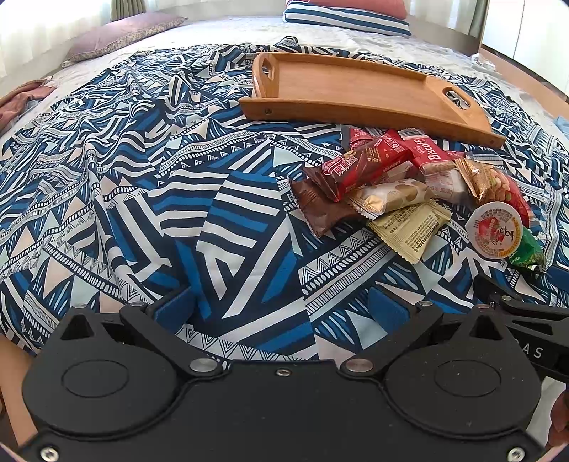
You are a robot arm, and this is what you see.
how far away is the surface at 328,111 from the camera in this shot Depth: 27.1 cm.
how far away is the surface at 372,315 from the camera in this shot Depth: 13.1 cm.
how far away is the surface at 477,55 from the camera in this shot Depth: 87.0 cm.
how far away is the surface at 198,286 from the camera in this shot Depth: 14.6 cm.
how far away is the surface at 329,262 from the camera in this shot Depth: 16.1 cm.
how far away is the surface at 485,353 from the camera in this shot Depth: 5.1 cm.
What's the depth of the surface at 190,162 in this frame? 21.3 cm, roughly.
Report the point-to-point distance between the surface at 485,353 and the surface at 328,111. Straight line: 27.2 cm.
